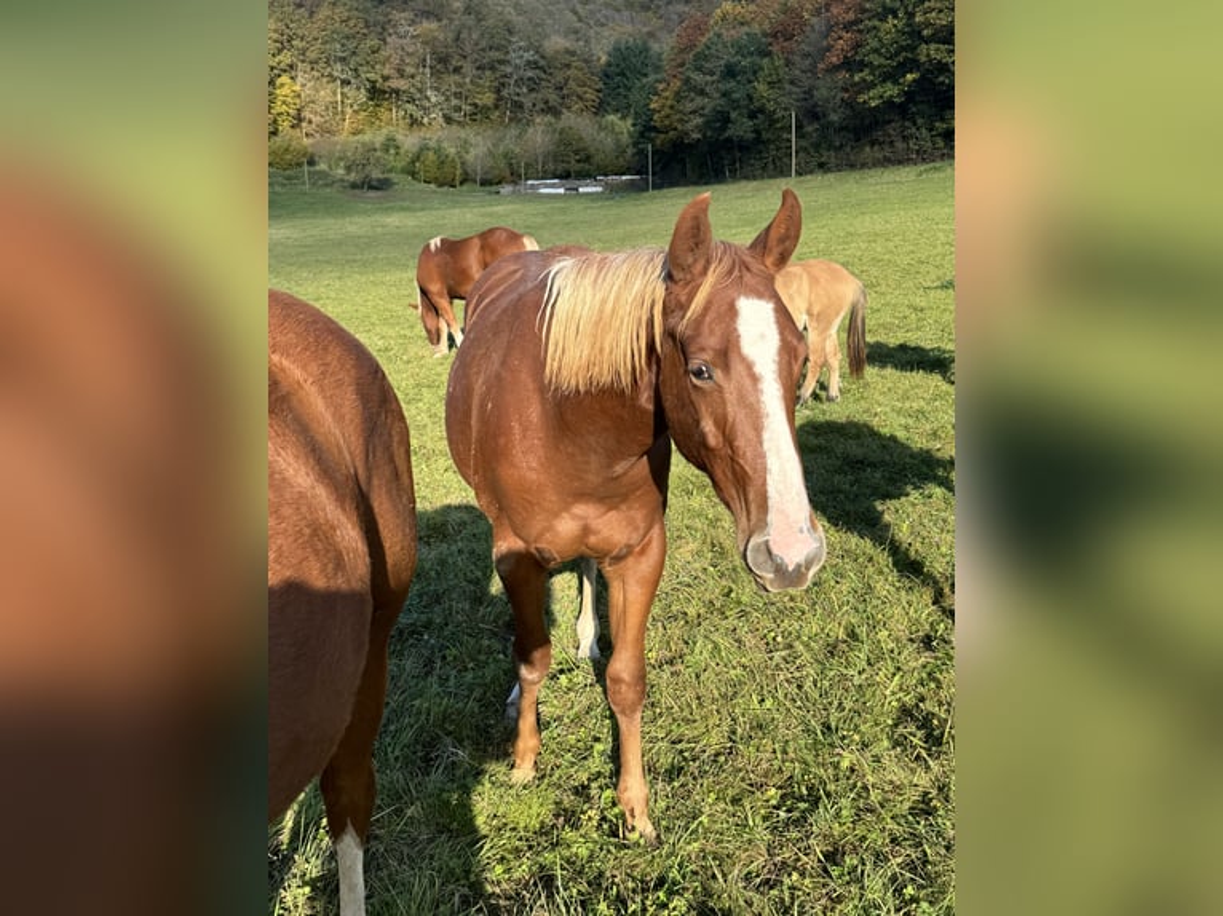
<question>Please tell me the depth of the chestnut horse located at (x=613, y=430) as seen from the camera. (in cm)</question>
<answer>224 centimetres, roughly.</answer>
